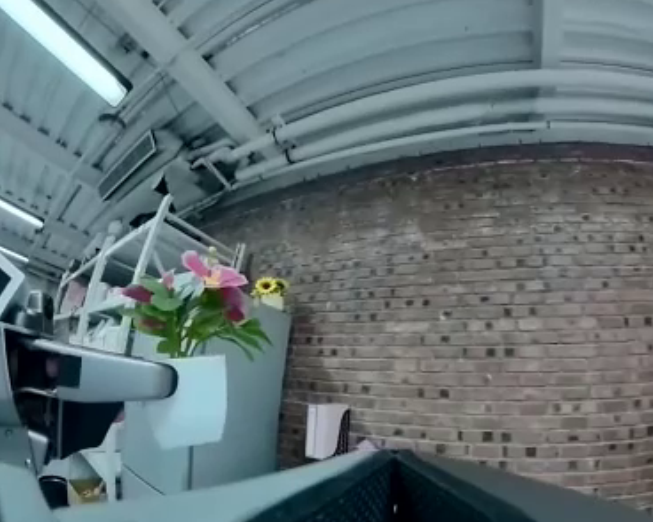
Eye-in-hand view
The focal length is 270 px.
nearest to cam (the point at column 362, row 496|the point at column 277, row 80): The point at column 362, row 496.
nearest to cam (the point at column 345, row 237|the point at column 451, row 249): The point at column 451, row 249.
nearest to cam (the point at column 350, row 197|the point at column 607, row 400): The point at column 607, row 400.
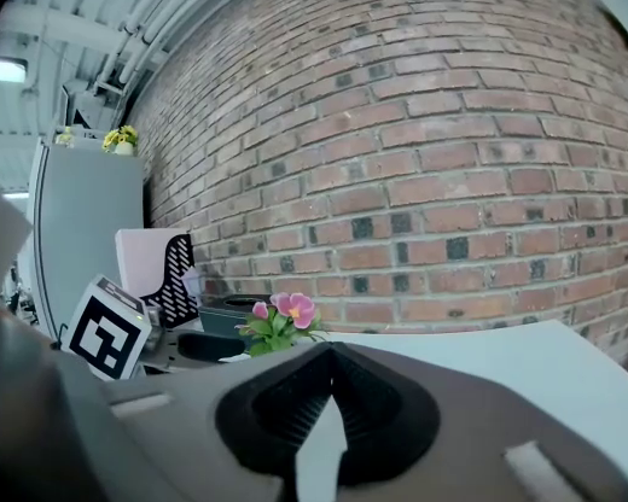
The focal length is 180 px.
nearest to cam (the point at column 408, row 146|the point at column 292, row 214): The point at column 408, row 146.
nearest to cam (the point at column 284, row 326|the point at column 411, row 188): The point at column 284, row 326.
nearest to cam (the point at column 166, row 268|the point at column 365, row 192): The point at column 365, row 192.
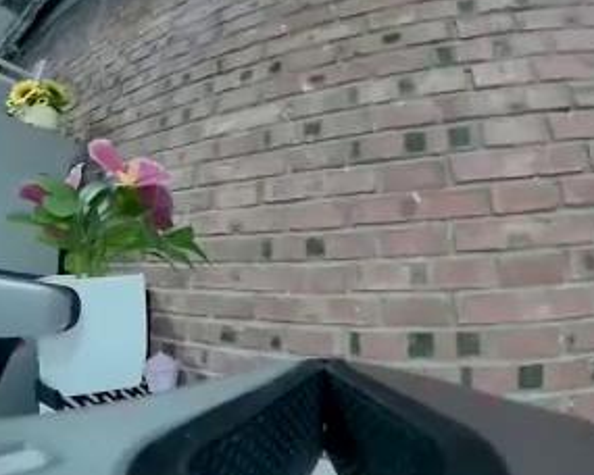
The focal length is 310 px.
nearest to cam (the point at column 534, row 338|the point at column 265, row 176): The point at column 534, row 338.
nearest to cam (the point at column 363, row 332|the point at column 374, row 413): The point at column 374, row 413.
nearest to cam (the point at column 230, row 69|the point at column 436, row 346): The point at column 436, row 346.
